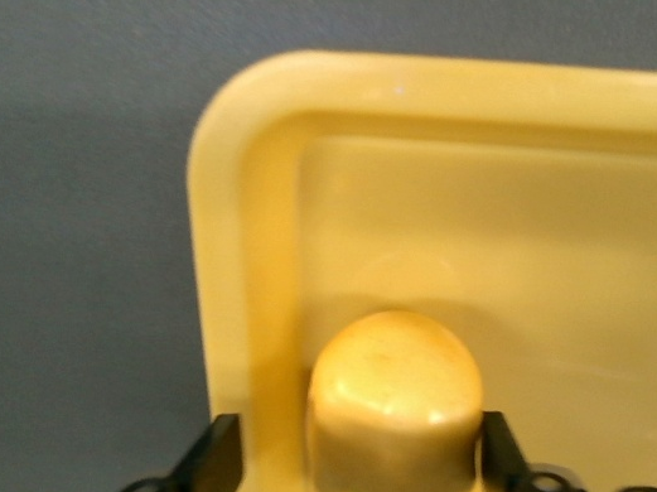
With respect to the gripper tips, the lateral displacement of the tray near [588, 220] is 74 millimetres right.
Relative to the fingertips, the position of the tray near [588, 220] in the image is higher.
